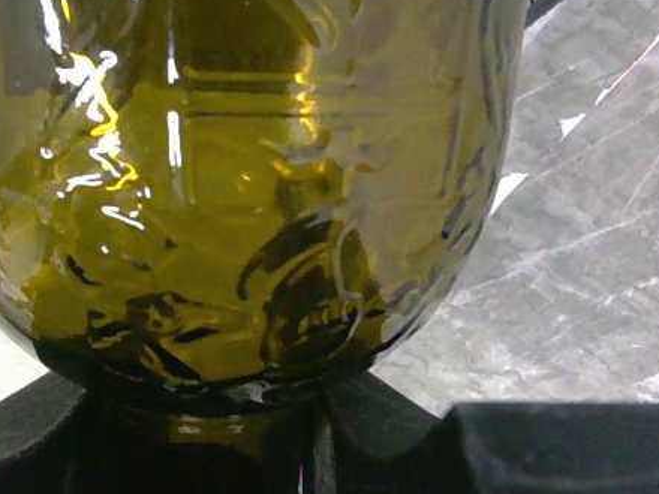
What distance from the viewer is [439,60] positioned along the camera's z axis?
7.5 cm

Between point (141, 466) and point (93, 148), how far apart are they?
0.166ft

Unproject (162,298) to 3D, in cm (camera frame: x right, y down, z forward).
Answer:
(-1.9, 0.6, 7.4)

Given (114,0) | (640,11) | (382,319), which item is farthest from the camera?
(640,11)

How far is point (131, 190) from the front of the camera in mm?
68

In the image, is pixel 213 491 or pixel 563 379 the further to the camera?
pixel 563 379

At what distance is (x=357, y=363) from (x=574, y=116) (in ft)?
0.617

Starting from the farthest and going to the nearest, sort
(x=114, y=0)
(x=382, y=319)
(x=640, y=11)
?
(x=640, y=11) > (x=382, y=319) > (x=114, y=0)

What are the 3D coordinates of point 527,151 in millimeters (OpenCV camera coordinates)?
(72, -35, 248)

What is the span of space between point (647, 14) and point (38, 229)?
9.32 inches

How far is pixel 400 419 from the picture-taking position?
3.21 inches

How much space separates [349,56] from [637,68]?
209 millimetres

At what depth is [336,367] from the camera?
0.088 metres

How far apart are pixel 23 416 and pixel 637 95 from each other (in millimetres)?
235

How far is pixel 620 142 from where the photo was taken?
0.812 feet

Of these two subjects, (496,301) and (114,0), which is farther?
(496,301)

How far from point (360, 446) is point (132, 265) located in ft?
0.103

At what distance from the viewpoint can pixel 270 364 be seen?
3.19 inches

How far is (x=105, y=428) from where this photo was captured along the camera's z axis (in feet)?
0.307

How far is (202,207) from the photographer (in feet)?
0.227

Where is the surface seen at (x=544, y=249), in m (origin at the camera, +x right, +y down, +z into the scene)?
(0.079, 0.001, 0.253)

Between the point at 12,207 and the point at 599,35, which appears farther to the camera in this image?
the point at 599,35

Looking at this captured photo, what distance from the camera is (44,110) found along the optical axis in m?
0.066
